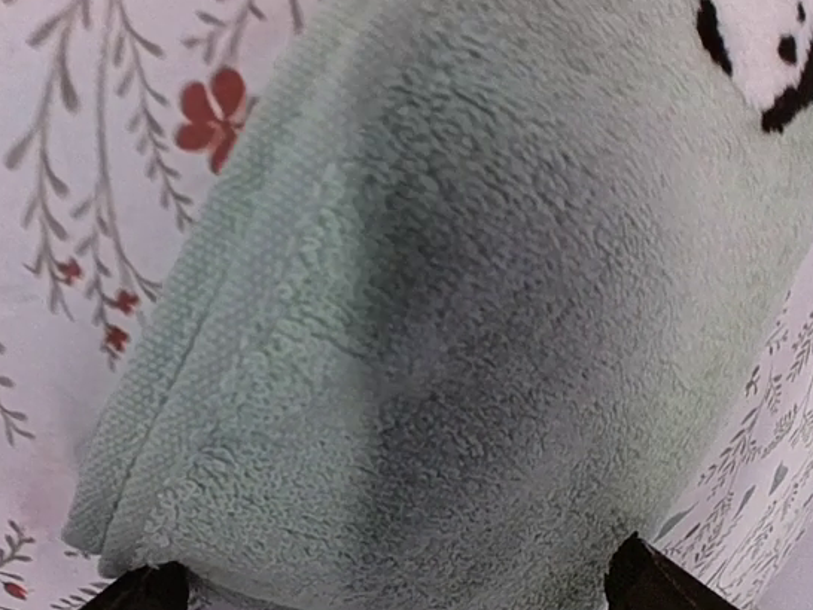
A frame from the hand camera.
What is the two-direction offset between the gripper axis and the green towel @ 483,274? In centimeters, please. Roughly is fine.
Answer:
Right by 2 cm, up by 6 cm
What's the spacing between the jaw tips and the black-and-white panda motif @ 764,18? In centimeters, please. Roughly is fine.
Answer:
Approx. 16 cm
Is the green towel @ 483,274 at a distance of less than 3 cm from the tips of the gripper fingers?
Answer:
No
